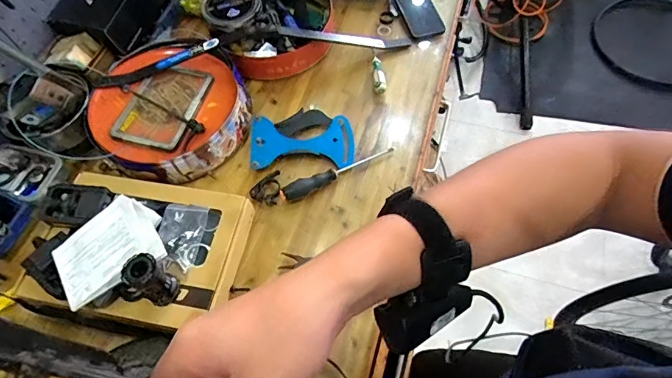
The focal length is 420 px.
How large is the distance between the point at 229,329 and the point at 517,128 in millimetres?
1845

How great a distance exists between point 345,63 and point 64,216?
0.606 meters

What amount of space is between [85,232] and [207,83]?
13.62 inches

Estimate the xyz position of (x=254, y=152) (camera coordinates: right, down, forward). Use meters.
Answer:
(-0.155, -0.070, 0.798)

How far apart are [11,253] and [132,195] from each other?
258 millimetres

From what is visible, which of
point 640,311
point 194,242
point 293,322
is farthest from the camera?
point 640,311

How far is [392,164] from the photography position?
2.600 ft

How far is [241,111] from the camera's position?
80.1cm

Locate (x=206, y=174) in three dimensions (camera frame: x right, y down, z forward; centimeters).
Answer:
(-24.3, -2.8, 79.0)

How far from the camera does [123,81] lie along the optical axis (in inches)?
31.90

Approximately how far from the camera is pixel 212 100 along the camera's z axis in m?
0.795

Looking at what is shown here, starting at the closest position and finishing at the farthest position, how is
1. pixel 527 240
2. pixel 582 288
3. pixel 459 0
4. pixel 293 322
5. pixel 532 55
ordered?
pixel 293 322 → pixel 527 240 → pixel 459 0 → pixel 582 288 → pixel 532 55

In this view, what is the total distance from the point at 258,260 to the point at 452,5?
72.6 centimetres

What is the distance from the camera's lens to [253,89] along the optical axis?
89.5cm

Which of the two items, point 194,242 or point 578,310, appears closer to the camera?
point 194,242

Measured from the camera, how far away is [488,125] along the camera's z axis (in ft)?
6.012

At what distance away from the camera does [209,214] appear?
0.695 metres

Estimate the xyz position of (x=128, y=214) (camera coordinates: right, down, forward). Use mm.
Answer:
(-305, 37, 623)

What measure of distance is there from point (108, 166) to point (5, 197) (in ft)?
0.555

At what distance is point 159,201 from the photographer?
71.4 cm

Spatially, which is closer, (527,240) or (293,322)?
(293,322)

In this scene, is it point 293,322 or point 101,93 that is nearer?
point 293,322

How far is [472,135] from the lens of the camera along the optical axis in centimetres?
181.0
